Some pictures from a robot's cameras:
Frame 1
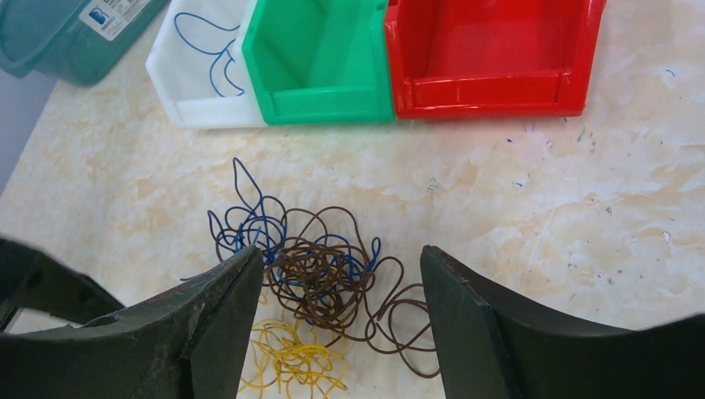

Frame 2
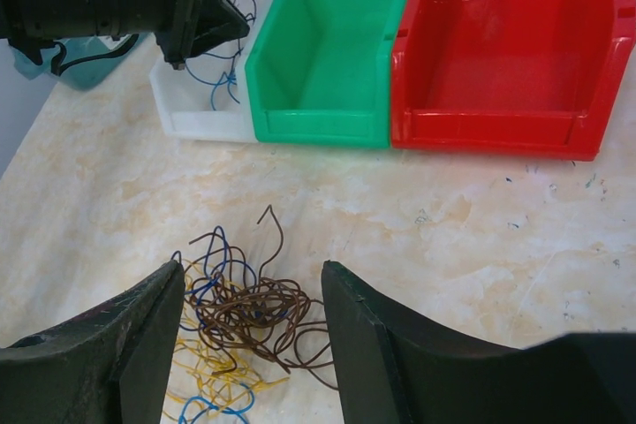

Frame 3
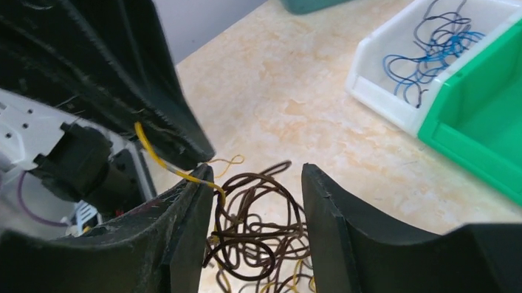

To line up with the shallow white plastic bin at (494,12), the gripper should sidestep right.
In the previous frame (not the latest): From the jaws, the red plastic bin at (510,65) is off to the right as seen in the photo.
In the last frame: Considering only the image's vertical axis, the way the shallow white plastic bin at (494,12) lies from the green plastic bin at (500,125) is up.
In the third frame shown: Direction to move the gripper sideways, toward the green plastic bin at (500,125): right.
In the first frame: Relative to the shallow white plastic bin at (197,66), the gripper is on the right.
